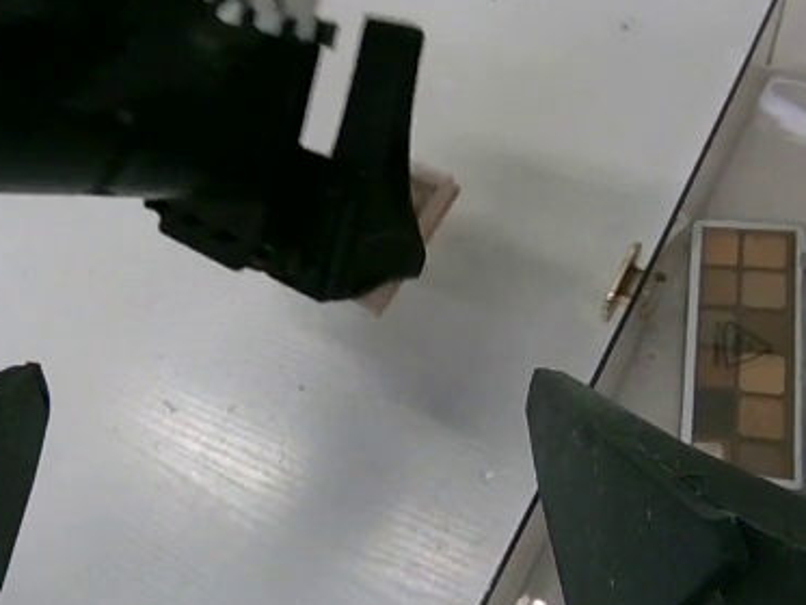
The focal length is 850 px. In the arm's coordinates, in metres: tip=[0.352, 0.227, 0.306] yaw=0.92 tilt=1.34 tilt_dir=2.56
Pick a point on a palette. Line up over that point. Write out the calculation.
Palette: pixel (744, 394)
Going straight down, the gripper lands at: (481, 584)
Gap right in the picture ≈ 0.127 m
Gap up in the picture ≈ 0.077 m
Picture right, in the arm's axes = (cos(yaw), sin(yaw)) = (cos(0.92), sin(0.92)) = (0.606, 0.796)
Picture up, in the arm's axes = (-sin(yaw), cos(yaw)) = (-0.796, 0.606)
Move = gap right · picture right + gap up · picture up = 0.127 · (0.606, 0.796) + 0.077 · (-0.796, 0.606) = (0.016, 0.148) m
Goal = tip + move = (0.352, 0.227) + (0.016, 0.148) = (0.368, 0.375) m
Distance to move = √(0.016² + 0.148²) = 0.149 m
Lined up to begin with (within 0.02 m)? 0.149 ≥ 0.02, so no
